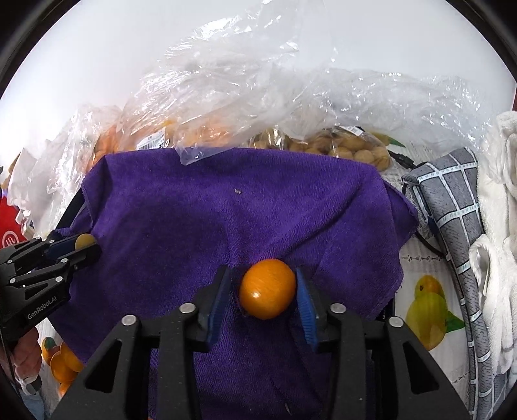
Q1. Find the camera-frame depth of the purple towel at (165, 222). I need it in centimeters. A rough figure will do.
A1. 17 centimeters

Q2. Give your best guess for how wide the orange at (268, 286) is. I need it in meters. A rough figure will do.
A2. 0.03 meters

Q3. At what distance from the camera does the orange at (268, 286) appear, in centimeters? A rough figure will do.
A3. 10 centimeters

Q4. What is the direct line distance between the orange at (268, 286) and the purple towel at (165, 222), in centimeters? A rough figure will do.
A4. 12 centimeters

